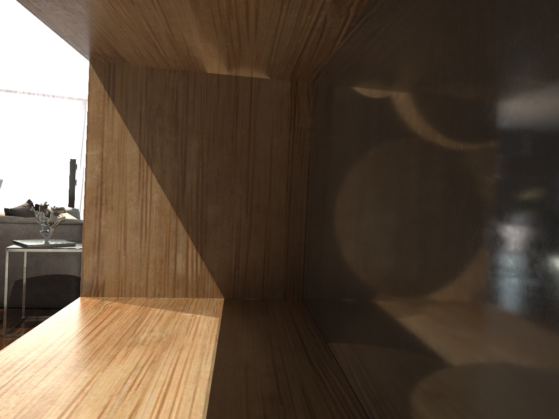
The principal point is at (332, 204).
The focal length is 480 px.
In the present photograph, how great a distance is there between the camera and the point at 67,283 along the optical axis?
12.0ft

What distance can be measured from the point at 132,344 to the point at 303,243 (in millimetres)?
260

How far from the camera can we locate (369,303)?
0.31 m

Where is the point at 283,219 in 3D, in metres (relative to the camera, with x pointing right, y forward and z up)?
(-0.06, 0.62, -0.02)

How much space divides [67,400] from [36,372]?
2.4 inches

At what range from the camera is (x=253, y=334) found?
0.47 metres

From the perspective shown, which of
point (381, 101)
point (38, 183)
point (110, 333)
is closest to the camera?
point (381, 101)

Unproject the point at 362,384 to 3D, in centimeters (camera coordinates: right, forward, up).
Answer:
(2, 32, -12)

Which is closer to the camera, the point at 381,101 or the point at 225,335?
the point at 381,101

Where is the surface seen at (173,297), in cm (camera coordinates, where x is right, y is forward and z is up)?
(-20, 60, -12)

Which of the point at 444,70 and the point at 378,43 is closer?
the point at 444,70

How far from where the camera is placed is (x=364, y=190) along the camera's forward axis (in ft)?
1.12

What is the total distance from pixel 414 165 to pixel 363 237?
103 millimetres

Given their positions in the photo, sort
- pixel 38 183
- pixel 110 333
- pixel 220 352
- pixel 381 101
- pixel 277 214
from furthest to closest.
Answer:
pixel 38 183
pixel 277 214
pixel 110 333
pixel 220 352
pixel 381 101

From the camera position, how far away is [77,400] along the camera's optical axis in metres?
0.31

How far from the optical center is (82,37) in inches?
18.9

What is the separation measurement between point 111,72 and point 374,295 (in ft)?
1.50

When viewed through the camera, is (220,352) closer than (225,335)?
Yes

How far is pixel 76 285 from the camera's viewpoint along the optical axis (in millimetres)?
3672

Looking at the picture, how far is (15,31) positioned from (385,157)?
5992mm

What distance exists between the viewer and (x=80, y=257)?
12.1ft

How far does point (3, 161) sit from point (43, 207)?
20.9ft

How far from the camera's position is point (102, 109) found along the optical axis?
579 millimetres
